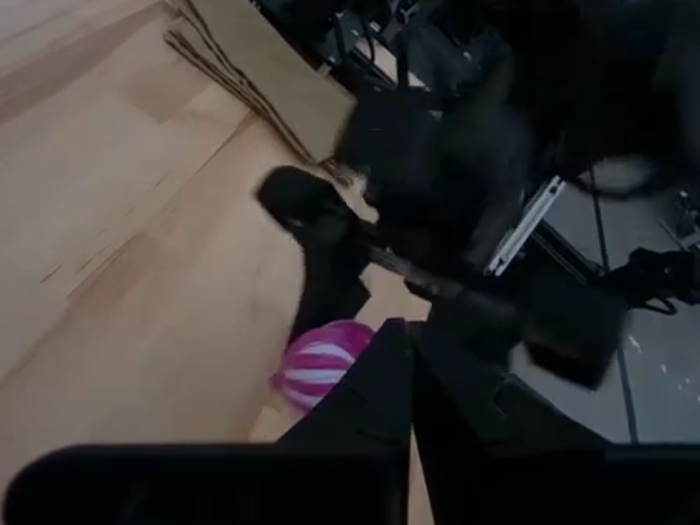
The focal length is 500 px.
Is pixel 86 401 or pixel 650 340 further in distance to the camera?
pixel 650 340

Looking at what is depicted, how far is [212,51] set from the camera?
504 mm

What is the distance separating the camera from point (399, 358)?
0.275ft

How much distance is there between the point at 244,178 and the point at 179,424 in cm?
22.7

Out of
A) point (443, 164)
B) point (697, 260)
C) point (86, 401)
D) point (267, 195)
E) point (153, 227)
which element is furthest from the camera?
point (697, 260)

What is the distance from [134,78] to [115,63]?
1.9 cm

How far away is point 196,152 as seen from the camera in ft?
1.41

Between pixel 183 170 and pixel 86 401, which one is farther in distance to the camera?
pixel 183 170

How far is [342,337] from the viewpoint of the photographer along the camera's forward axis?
0.23 meters

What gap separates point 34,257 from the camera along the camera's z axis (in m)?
0.30

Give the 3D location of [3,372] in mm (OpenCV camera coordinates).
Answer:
(-184, 59, 266)

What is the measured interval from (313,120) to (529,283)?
399 millimetres

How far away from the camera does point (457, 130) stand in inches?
7.32

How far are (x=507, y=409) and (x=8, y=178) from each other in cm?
35.7

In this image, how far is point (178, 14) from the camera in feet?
1.68

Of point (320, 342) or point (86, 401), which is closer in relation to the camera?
point (320, 342)

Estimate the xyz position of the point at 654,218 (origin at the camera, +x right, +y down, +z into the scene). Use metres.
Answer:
(3.178, -0.464, 5.057)

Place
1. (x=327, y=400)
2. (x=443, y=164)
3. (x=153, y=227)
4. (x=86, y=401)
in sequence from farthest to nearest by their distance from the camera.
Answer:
1. (x=153, y=227)
2. (x=86, y=401)
3. (x=443, y=164)
4. (x=327, y=400)

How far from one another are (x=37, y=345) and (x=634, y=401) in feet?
10.47

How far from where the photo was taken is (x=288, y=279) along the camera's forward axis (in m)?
0.42

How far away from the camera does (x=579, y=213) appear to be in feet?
12.44

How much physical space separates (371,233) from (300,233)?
35mm

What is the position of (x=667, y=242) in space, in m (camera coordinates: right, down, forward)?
(3.236, -0.204, 4.944)
